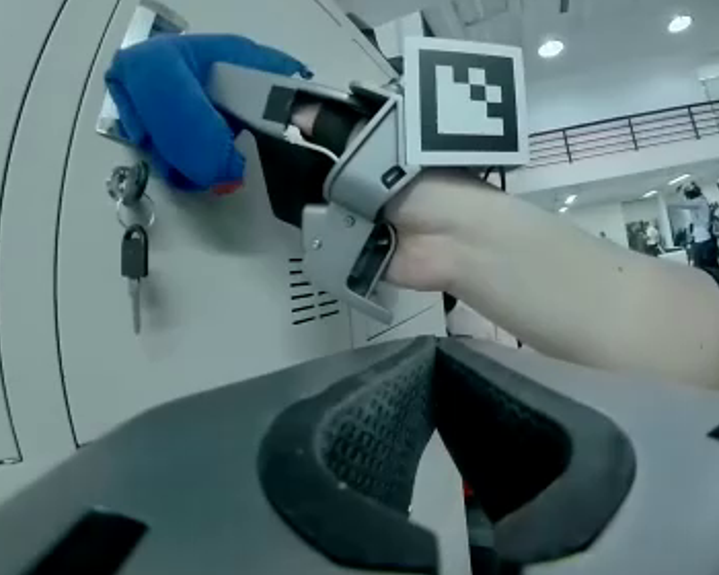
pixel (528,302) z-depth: 0.155 meters
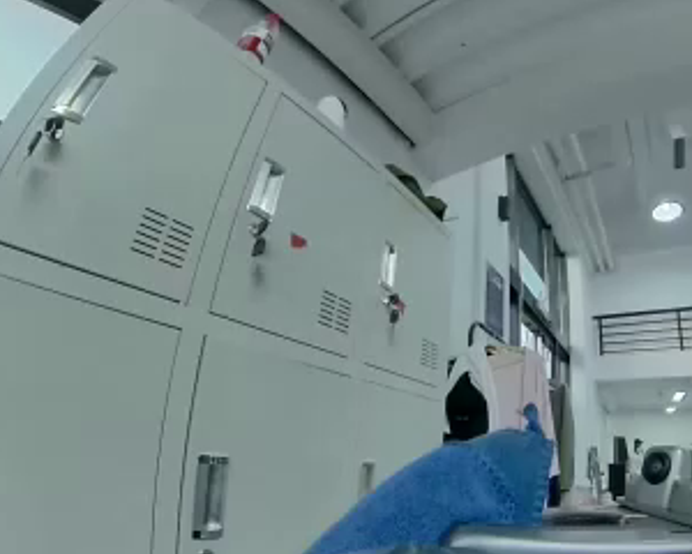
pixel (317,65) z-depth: 1.474 meters
